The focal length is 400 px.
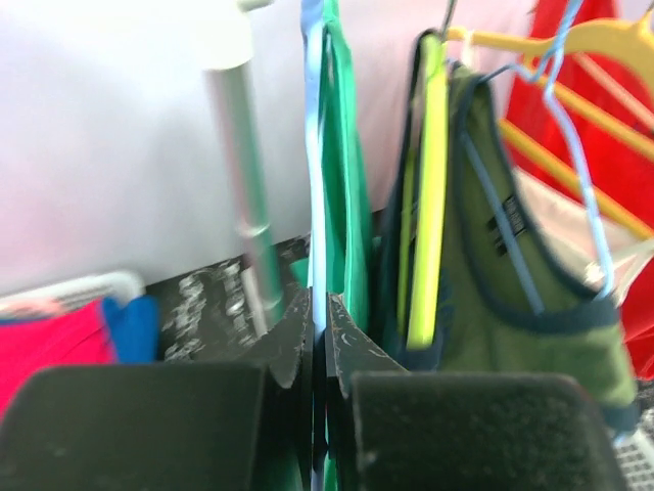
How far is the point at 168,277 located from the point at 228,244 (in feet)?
0.406

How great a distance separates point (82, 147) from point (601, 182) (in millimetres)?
600

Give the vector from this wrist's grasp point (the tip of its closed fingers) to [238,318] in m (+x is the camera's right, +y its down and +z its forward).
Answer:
(-0.147, 0.096, 0.512)

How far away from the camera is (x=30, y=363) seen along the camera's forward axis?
501 millimetres

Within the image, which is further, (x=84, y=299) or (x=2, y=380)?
(x=84, y=299)

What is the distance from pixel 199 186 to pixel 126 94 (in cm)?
16.4

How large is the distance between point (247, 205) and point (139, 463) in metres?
0.248

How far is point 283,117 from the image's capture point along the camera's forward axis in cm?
52.6

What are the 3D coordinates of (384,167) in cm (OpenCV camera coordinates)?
(9.6, -14.0, 68.3)

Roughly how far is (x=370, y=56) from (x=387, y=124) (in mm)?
123

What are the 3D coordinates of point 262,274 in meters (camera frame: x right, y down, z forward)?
(-0.057, 0.022, 0.342)

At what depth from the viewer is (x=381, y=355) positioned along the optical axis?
0.086 metres

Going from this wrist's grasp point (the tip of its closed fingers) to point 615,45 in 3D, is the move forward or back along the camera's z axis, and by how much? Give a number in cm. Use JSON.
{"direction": "forward", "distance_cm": 14.0}

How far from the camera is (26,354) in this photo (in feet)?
1.664

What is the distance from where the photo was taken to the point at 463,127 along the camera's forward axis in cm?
38.4

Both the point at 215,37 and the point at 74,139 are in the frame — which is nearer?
the point at 215,37

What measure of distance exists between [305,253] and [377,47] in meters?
0.367

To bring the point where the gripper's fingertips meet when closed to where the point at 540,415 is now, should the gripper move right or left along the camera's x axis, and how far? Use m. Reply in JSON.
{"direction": "right", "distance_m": 0.019}

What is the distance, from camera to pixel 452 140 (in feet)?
1.288

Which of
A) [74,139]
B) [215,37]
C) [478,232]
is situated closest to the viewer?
[215,37]

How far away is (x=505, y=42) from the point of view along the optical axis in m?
0.360

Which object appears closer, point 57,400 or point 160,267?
point 57,400

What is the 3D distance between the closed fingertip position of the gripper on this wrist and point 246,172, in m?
0.127

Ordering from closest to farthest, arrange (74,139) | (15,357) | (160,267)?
(74,139) < (15,357) < (160,267)

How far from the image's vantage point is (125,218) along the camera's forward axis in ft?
1.821

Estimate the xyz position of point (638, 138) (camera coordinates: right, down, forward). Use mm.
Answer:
(254, -91, 323)

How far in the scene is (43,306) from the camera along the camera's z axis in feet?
1.857
